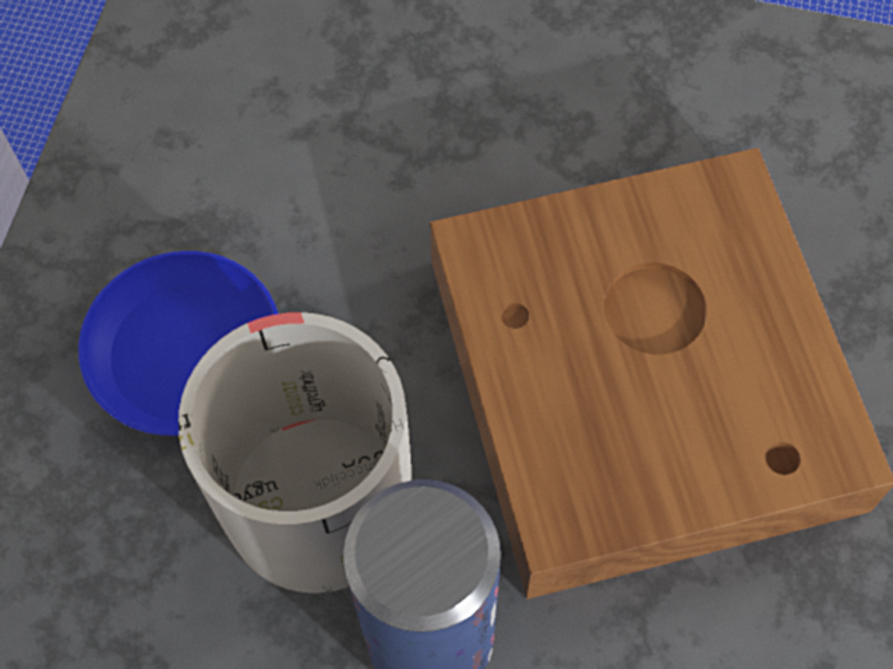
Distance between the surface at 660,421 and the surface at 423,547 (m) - 0.158 metres
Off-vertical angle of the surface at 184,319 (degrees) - 90 deg
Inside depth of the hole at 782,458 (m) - 0.009 metres
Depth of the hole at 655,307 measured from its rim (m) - 0.005 metres
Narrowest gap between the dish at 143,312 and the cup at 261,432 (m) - 0.009 metres
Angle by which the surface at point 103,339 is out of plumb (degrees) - 49 deg
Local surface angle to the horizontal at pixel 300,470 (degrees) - 0 deg
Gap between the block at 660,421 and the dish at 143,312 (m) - 0.076 metres
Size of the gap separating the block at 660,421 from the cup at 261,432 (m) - 0.035 metres
